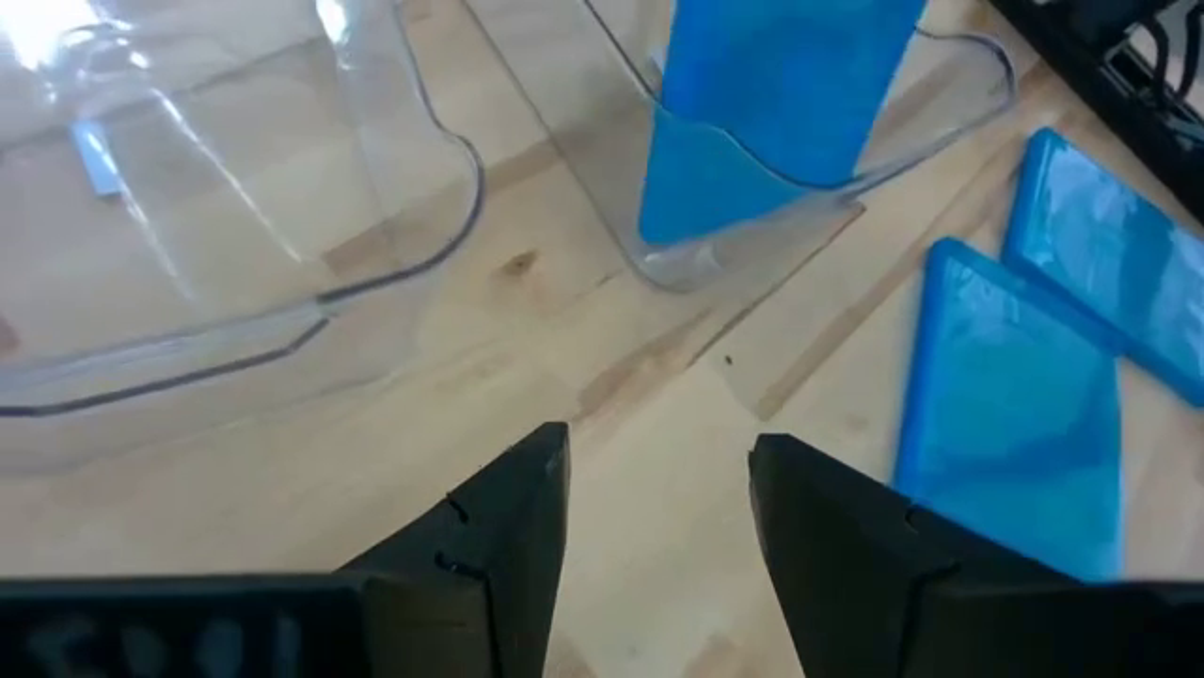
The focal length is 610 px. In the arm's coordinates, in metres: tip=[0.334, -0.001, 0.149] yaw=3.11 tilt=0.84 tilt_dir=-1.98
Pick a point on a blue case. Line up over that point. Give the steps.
Blue case: pixel (1009, 435)
Going straight down, the gripper lands at: (488, 539)
Error right in the image ≈ 0.280 m
Error up in the image ≈ 0.063 m
Image right, in the arm's axes = (cos(yaw), sin(yaw)) = (cos(3.11), sin(3.11)) = (-1.000, 0.032)
Image up, in the arm's axes = (-sin(yaw), cos(yaw)) = (-0.032, -1.000)
Move = error right × image right + error up × image up = 0.280 × (-1.000, 0.032) + 0.063 × (-0.032, -1.000) = (-0.282, -0.054) m
Target = tip + move = (0.334, -0.001) + (-0.282, -0.054) = (0.052, -0.055) m
Distance to move = √((-0.282)² + (-0.054)²) = 0.287 m
Lined up to begin with (within 0.02 m)? 0.287 ≥ 0.02, so no
